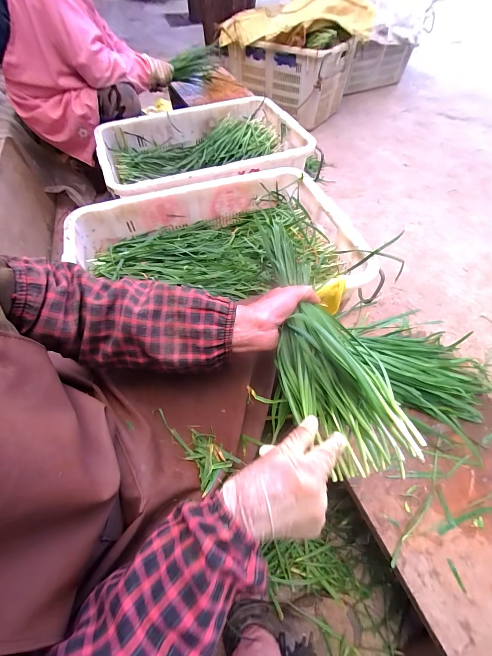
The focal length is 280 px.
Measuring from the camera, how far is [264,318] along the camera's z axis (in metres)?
0.351

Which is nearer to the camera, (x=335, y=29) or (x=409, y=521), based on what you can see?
(x=409, y=521)

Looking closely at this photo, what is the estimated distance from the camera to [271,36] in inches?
55.91

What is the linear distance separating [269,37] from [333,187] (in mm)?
800

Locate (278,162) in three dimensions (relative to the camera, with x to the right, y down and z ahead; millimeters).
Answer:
(99, -517, 890)

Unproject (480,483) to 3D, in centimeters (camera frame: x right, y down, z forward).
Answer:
(39.2, 26.0, 46.5)

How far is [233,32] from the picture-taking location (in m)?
1.451

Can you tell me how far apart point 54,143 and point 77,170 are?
0.141 m

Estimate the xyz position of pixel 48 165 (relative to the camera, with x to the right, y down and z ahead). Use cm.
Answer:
(-84.7, -69.2, 120.1)

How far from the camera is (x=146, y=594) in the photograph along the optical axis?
0.696 feet

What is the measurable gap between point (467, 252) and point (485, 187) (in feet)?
1.656

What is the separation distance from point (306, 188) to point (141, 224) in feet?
1.611

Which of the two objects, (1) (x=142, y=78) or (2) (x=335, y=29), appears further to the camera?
(2) (x=335, y=29)

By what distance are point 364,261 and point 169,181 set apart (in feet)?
1.922

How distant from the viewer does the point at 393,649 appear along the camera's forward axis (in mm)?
540

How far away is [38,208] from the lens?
1123mm

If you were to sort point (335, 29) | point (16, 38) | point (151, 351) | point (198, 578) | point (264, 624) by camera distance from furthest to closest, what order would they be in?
point (335, 29) → point (16, 38) → point (264, 624) → point (151, 351) → point (198, 578)

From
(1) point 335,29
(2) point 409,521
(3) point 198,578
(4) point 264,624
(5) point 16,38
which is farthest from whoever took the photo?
(1) point 335,29

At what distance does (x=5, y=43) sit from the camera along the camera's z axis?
0.861 m

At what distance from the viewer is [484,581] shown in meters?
0.396

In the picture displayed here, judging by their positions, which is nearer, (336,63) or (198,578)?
(198,578)

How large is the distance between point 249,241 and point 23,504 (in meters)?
0.715

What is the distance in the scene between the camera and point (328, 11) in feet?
4.413
